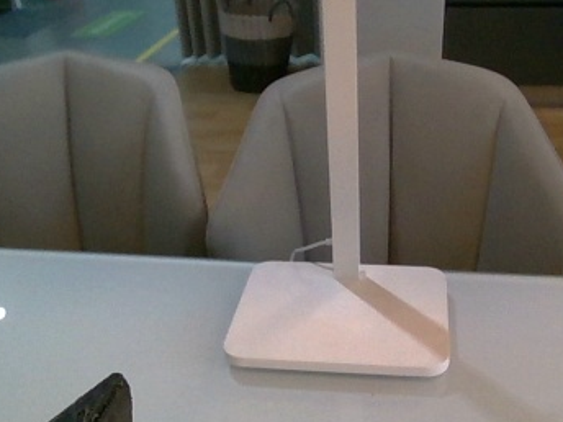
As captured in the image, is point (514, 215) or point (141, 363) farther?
point (514, 215)

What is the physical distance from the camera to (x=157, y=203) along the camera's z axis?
0.97 metres

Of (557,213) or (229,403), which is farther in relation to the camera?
(557,213)

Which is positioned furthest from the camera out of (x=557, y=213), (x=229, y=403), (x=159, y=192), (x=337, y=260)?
(x=159, y=192)

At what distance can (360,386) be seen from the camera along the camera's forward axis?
0.61 meters

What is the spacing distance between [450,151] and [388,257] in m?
0.20

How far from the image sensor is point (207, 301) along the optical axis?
74.4cm

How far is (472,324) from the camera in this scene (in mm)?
676

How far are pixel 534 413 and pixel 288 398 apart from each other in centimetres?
22.6

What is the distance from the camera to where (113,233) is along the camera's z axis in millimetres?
1024

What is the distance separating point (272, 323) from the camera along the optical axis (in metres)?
0.67

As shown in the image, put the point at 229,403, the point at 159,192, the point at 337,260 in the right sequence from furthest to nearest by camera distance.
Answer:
1. the point at 159,192
2. the point at 337,260
3. the point at 229,403

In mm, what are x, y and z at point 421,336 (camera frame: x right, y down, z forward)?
(139, 125, 635)

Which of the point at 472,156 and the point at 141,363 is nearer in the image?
the point at 141,363

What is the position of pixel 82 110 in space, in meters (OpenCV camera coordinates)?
(-0.287, -0.145, 0.992)

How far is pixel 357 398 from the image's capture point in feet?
1.96

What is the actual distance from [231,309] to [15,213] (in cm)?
46.7

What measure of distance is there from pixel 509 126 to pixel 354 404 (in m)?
0.46

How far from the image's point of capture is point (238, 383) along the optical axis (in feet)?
2.05

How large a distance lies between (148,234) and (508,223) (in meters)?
0.52

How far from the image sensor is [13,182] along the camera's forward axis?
101.3 centimetres

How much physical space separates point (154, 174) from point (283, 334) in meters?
0.40

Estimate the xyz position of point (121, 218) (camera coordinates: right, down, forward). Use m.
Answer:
(-0.238, 0.013, 1.011)
